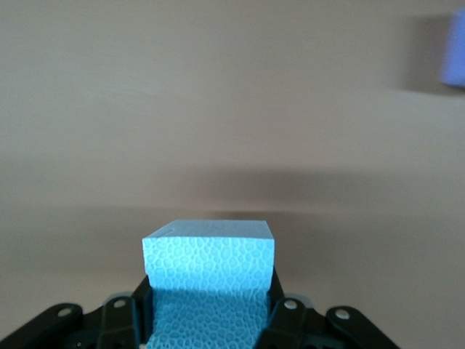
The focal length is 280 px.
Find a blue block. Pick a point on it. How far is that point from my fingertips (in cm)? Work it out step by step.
Where the fingertips would meet: at (215, 278), depth ≈ 16.4 cm
Blue block: at (453, 74), depth ≈ 24.5 cm
Forward = object depth - fingertip depth = 24.5 - 16.4 = 8.1 cm
Right of the fingertips ≈ 20.3 cm
Down from the fingertips ≈ -14.9 cm
Distance = sqrt(forward^2 + right^2 + down^2) = sqrt(8.1^2 + 20.3^2 + (-14.9)^2) = 26.5 cm
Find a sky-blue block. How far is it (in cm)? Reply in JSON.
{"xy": [208, 268], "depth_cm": 12.5}
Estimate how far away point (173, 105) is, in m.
0.245
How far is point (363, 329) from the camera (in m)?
0.098
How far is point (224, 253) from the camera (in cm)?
12.5
